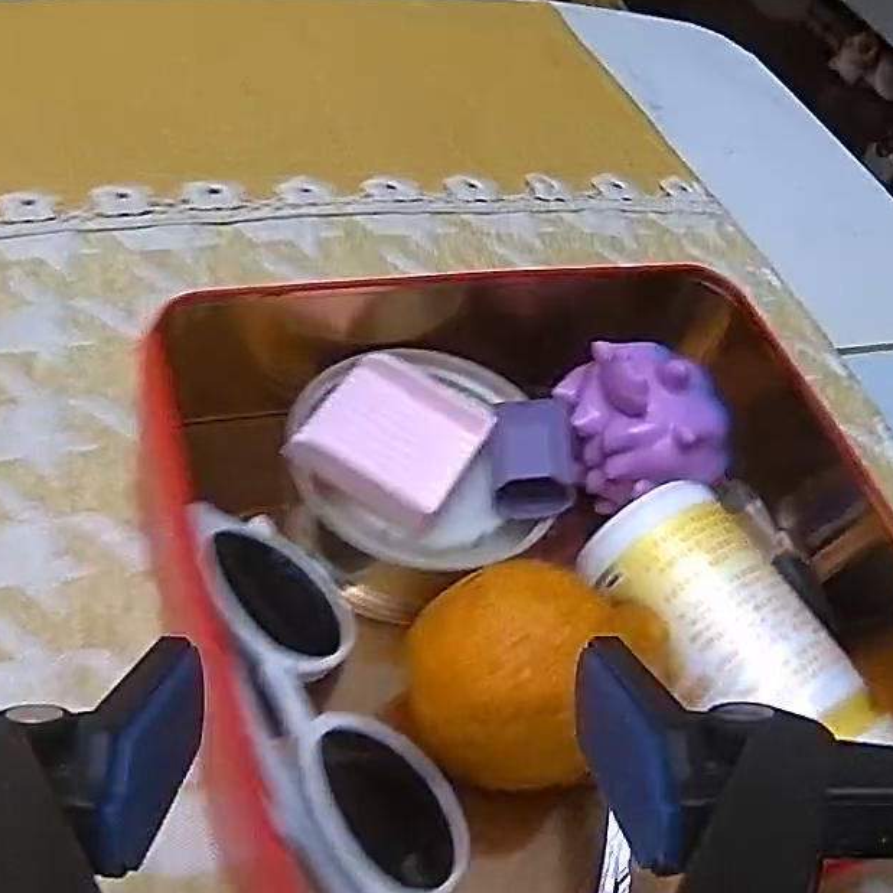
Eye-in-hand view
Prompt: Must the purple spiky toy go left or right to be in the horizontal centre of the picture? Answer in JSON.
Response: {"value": "left"}

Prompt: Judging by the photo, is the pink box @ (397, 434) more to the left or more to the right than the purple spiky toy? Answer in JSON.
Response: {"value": "left"}

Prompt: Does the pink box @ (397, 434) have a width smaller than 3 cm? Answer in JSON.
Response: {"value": false}

